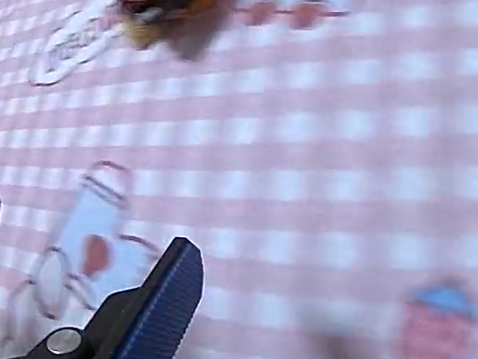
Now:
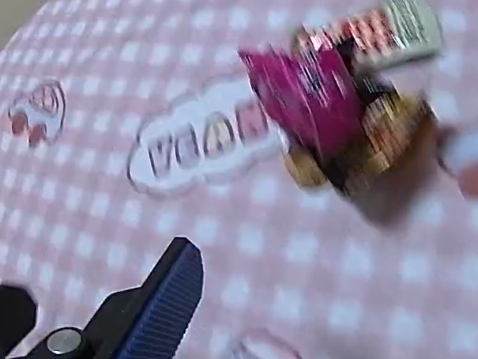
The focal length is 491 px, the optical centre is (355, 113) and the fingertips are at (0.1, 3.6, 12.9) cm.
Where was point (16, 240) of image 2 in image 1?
out of view
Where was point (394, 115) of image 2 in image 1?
out of view
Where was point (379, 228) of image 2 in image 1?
[189, 62]
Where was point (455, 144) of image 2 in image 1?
out of view
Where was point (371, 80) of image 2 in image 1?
out of view
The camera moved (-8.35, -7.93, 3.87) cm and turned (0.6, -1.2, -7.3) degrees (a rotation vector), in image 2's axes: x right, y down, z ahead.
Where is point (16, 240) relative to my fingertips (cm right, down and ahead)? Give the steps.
Same point in image 1: out of view, so can't triangulate
Depth ≈ 23.5 cm
Right of the camera ≈ -20.4 cm
Down from the camera ≈ 7.6 cm
Offset = (right, down, depth) − fingertips = (-20.4, 7.6, 23.5) − (0.1, 3.6, 12.9) = (-20.5, 4.0, 10.6) cm
Between the fingers? no
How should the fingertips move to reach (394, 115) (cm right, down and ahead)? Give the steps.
Same point in image 1: out of view, so can't triangulate
Depth ≈ 18.9 cm
Right of the camera = (x − centre x) × depth / focal length = (394 − 355) × 18.9 / 491 = 1.5 cm
Down from the camera = (y − centre y) × depth / focal length = (115 − 113) × 18.9 / 491 = 0.1 cm
Offset = (right, down, depth) − fingertips = (1.5, 0.1, 18.9) − (0.1, 3.6, 12.9) = (1.4, -3.5, 6.0) cm
Between the fingers? no
